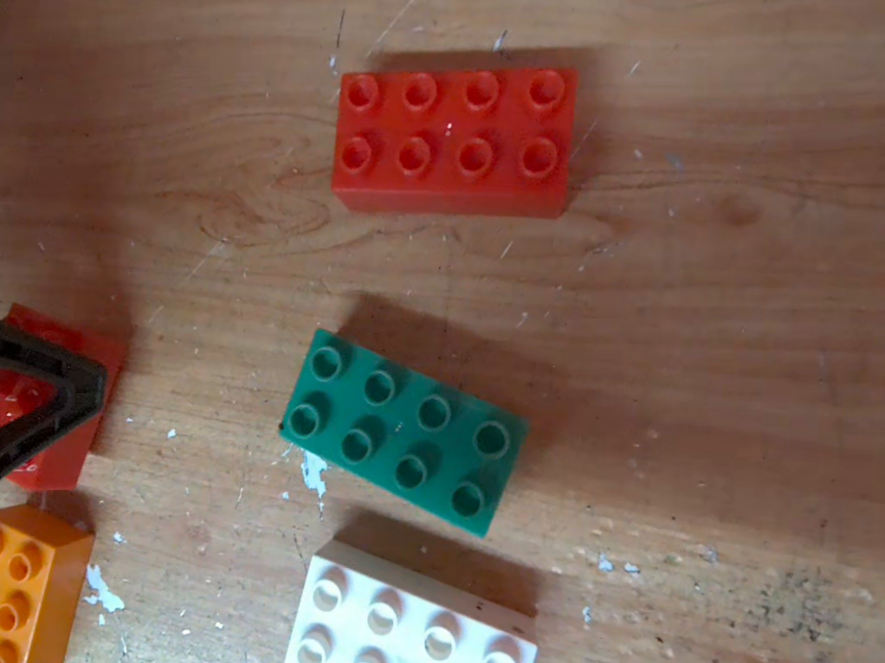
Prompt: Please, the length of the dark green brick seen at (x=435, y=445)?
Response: ~0.063m.

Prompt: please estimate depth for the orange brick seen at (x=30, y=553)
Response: ~0.192m.

